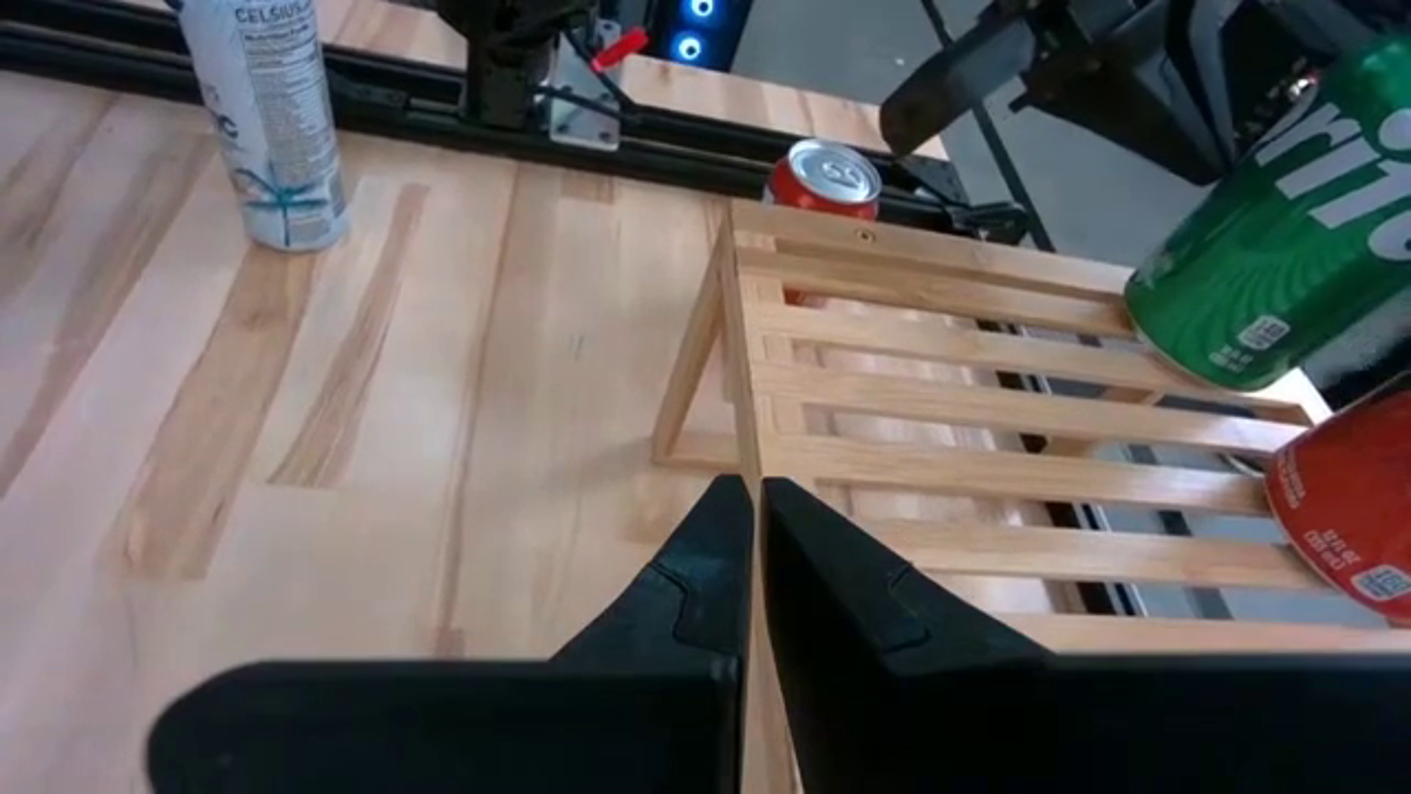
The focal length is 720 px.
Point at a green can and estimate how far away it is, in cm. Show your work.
Location: (1282, 263)
Opposite edges: (1246, 157), (1393, 295)
Apparent size = sqrt((1393 - 1246)^2 + (295 - 157)^2) = 202 px
Actual size: about 6.2 cm
Distance from the camera = focal length * actual size / apparent size = 720 * 6.2 / 202 = 22.1 cm
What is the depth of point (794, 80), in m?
2.466
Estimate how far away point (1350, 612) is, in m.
0.228
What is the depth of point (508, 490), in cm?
36.6
